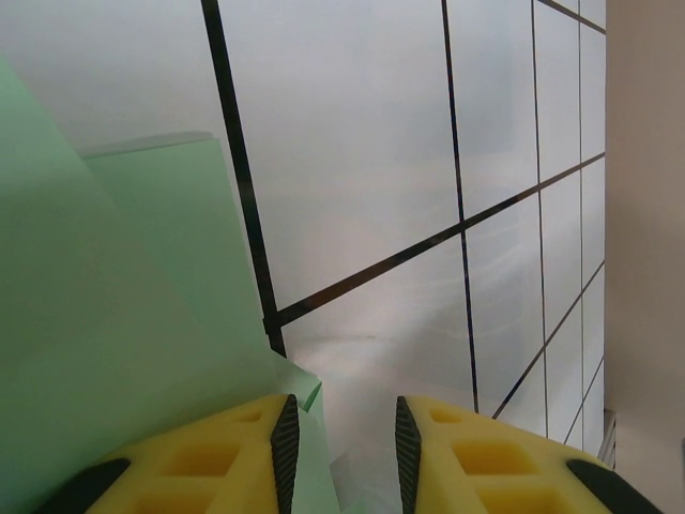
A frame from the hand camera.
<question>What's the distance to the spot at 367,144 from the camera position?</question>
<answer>Approx. 12.2 cm.</answer>
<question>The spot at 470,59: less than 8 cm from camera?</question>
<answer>No.</answer>
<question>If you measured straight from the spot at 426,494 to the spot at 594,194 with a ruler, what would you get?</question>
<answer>Approx. 36.4 cm.</answer>
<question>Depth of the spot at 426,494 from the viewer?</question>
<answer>Approx. 6.4 cm.</answer>
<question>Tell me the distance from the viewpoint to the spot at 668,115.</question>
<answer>Approx. 38.2 cm.</answer>
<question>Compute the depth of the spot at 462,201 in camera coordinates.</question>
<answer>Approx. 16.9 cm.</answer>
